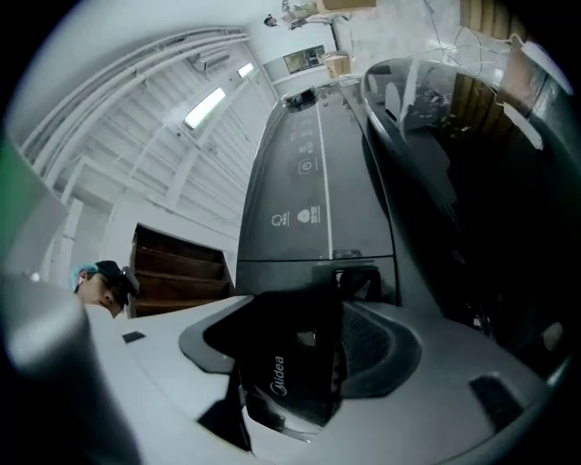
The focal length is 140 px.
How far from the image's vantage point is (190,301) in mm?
1135

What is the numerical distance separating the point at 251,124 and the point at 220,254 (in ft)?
10.92

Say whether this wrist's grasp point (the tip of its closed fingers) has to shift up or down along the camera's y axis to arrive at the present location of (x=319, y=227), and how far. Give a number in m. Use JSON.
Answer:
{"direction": "up", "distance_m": 0.056}

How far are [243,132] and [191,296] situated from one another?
11.228 feet

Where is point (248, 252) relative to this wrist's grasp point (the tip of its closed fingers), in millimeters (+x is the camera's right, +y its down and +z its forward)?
(-31, -36, 3)

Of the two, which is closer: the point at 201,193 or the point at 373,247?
the point at 373,247

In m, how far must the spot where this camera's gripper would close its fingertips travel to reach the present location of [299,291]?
0.02

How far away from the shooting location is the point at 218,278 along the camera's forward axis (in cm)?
174.0

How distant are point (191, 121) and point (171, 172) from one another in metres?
0.69

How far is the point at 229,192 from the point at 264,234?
263.0 centimetres

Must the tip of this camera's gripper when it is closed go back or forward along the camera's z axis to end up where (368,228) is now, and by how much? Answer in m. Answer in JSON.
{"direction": "back", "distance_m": 0.019}

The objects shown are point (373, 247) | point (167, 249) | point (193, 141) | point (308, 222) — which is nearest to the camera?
point (373, 247)

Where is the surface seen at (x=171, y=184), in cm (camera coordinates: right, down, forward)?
(-154.0, -58.6, 133.7)

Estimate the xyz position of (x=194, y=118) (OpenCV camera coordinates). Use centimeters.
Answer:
(-126.5, -144.6, 122.7)

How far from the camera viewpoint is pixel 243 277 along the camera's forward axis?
10.4cm

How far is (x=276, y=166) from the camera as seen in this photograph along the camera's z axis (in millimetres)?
126

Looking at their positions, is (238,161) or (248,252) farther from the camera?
(238,161)

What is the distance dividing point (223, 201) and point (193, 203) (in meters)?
0.59

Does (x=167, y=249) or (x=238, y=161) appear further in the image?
(x=238, y=161)

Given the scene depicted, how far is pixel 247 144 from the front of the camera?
287.4cm

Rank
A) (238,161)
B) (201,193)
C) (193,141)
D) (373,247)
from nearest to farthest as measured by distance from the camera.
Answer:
(373,247) < (193,141) < (201,193) < (238,161)

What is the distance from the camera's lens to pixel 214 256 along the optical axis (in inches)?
74.05

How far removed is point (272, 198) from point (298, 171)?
34 mm

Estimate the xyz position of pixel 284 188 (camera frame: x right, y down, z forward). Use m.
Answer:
(-0.008, -0.037, 0.116)

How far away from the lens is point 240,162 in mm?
2656

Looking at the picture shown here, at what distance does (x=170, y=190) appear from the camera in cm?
130.2

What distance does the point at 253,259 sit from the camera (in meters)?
0.11
